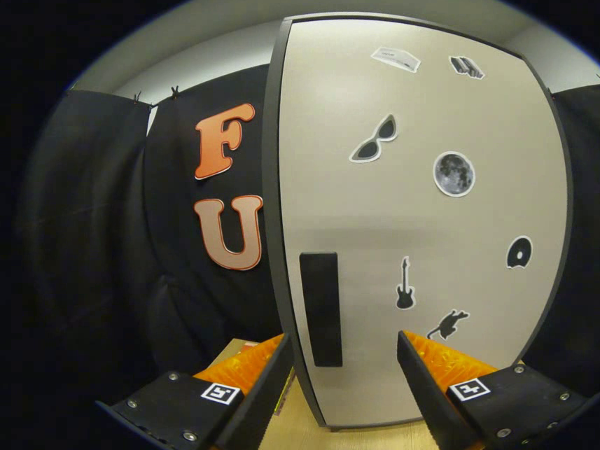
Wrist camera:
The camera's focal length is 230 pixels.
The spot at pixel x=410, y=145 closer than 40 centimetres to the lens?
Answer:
yes
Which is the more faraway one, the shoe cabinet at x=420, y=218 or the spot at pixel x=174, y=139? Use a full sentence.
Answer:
Looking at the shoe cabinet at x=420, y=218 and the spot at pixel x=174, y=139, the one further back is the spot at pixel x=174, y=139.
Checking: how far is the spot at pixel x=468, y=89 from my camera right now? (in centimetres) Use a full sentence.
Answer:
Along the camera's viewing axis, the spot at pixel x=468, y=89 is 14.5 centimetres out.
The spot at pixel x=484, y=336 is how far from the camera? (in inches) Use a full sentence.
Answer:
The z-distance from the camera to the spot at pixel x=484, y=336 is 7.0 inches.
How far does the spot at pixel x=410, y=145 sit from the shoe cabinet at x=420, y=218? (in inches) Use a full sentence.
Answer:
A straight line from the shoe cabinet at x=420, y=218 to the spot at pixel x=410, y=145 would be 2.9 inches long.
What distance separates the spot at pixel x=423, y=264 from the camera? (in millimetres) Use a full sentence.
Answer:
Measured from the camera, the spot at pixel x=423, y=264 is 185 millimetres away.
